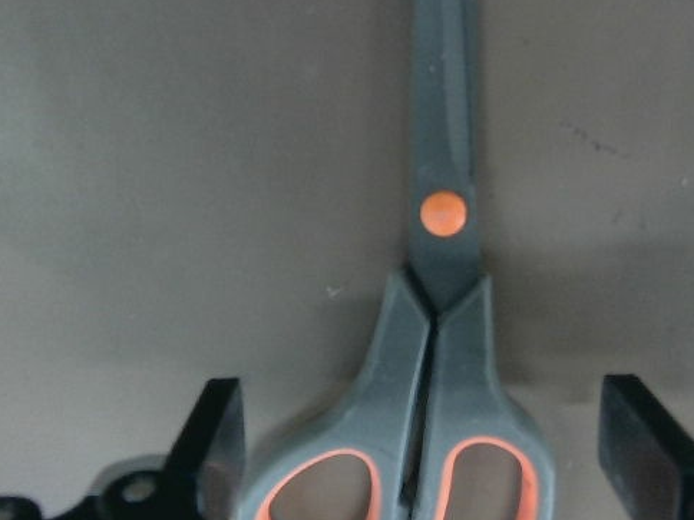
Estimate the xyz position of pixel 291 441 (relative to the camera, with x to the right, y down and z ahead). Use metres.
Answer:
(-0.014, 0.046, 0.172)

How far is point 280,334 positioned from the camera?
168mm

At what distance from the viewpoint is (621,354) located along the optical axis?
0.516ft

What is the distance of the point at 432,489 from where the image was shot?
16.7cm

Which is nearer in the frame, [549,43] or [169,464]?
[169,464]

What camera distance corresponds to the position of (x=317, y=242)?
0.519 feet

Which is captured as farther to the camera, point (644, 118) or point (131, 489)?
point (644, 118)

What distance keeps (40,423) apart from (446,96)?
139mm

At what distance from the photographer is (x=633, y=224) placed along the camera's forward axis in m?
0.15

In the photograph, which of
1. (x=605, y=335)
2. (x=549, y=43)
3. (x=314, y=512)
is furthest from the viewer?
(x=314, y=512)

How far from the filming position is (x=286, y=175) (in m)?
0.15

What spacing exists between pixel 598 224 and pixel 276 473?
9.9 centimetres

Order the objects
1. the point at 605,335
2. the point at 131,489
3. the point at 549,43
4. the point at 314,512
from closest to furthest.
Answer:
the point at 131,489 → the point at 549,43 → the point at 605,335 → the point at 314,512

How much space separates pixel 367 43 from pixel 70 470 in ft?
0.46

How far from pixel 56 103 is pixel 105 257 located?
3.8 cm

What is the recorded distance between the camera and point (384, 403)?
16.3 cm

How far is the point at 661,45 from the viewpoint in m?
0.13

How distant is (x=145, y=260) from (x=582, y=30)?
11.3cm

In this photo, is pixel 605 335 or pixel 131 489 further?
pixel 605 335

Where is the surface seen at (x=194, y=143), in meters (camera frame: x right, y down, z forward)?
(-0.035, -0.027, 0.154)

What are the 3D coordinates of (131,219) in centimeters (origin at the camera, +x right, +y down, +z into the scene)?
(-5.2, -1.0, 16.3)

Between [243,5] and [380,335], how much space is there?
3.16 inches

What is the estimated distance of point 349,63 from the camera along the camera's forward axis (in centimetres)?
14.3
